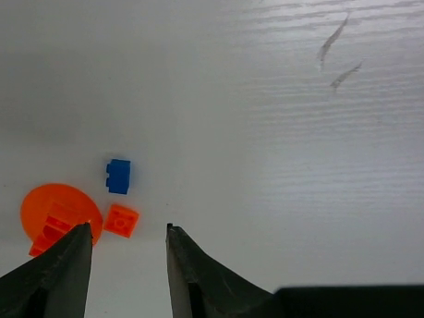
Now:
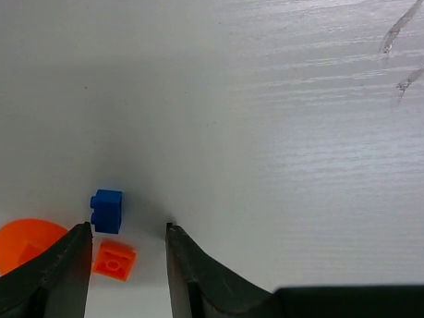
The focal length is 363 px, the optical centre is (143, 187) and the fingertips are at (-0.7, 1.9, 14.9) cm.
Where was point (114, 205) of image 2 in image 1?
[124, 172]
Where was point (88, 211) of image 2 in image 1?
[104, 176]
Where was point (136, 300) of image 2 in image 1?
[138, 256]
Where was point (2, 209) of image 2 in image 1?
[33, 175]
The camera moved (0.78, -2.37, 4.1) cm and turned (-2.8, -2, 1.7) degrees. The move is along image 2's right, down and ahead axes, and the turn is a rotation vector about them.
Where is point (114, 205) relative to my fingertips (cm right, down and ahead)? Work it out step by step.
Match in image 1: (124, 172)
Lens distortion: small
Corrected for the turn = (124, 172) rotated by (2.8, 2, -1.7) degrees = (136, 155)
Parallax in y = 155 - 205 = -50 px
Pixels from centre = 155 - 187 = -32 px
Depth = (focal length * move down - pixels from centre * move ahead) / parallax = (363 * (-2.37) - (-32) * 4.1) / (-50) = (-860.31 - (-131.2)) / (-50) = -729.11 / (-50) = 14.6 cm
Right of the camera = (x - centre x) * depth / focal length = (114 - 143) * 14.6 / 363 = -1.2 cm
Down from the camera = (y - centre y) * depth / focal length = (205 - 187) * 14.6 / 363 = 0.7 cm
From the fingertips = (right, down, depth) - fingertips = (-1.2, 0.7, 14.6) - (-0.7, 1.9, 14.9) = (-0.5, -1.2, -0.3) cm
Would closing now pinch that exact spot? maybe
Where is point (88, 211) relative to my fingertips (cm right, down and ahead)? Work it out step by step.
Match in image 1: (104, 176)
Lens distortion: small
Corrected for the turn = (104, 176) rotated by (2.8, 2, -1.7) degrees = (116, 159)
Parallax in y = 159 - 211 = -52 px
Pixels from centre = 159 - 187 = -28 px
Depth = (focal length * move down - pixels from centre * move ahead) / parallax = (363 * (-2.37) - (-28) * 4.1) / (-52) = (-860.31 - (-114.8)) / (-52) = -745.51 / (-52) = 14.3 cm
Right of the camera = (x - centre x) * depth / focal length = (88 - 143) * 14.3 / 363 = -2.2 cm
Down from the camera = (y - centre y) * depth / focal length = (211 - 187) * 14.3 / 363 = 0.9 cm
From the fingertips = (right, down, depth) - fingertips = (-2.2, 0.9, 14.3) - (-0.7, 1.9, 14.9) = (-1.5, -1.0, -0.6) cm
Would closing now pinch that exact spot? maybe
